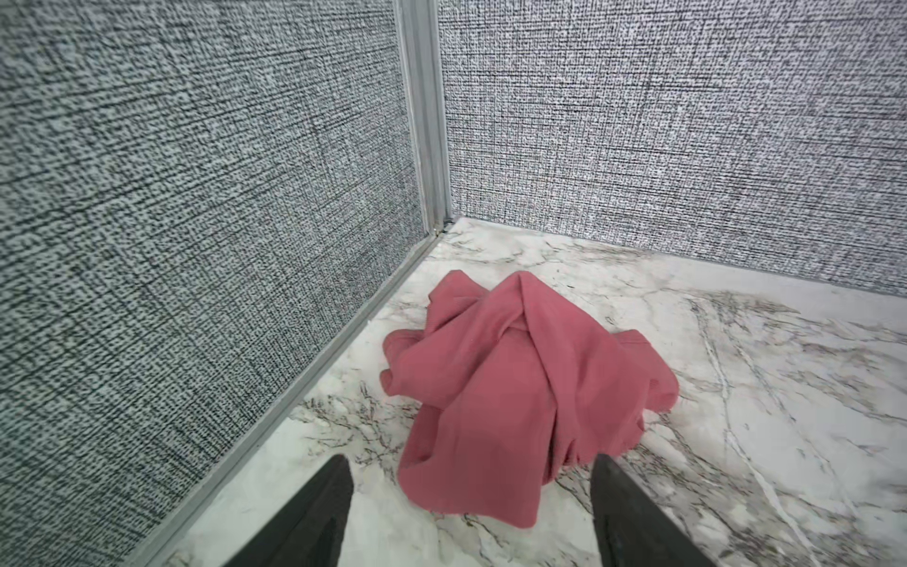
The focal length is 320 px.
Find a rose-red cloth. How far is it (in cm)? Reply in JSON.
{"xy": [534, 388], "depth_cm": 21.9}
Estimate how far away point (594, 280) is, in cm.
39.6
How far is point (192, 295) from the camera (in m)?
0.264
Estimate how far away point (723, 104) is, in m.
0.355
